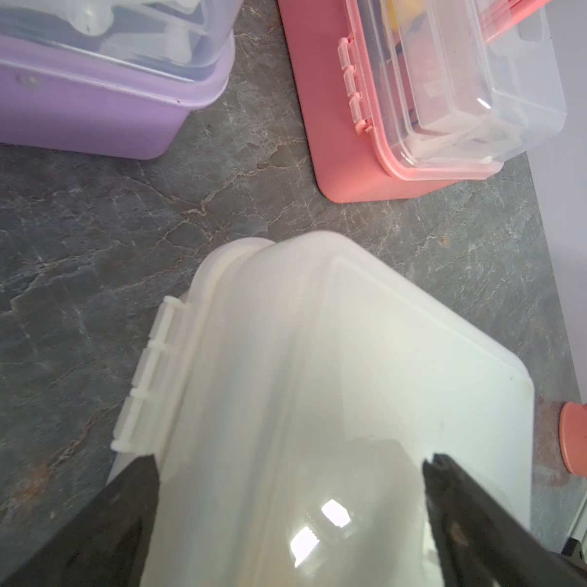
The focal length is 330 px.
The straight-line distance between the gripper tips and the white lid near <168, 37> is 142 mm.
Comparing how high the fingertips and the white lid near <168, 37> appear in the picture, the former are lower.
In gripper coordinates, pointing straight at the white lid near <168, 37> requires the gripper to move up.
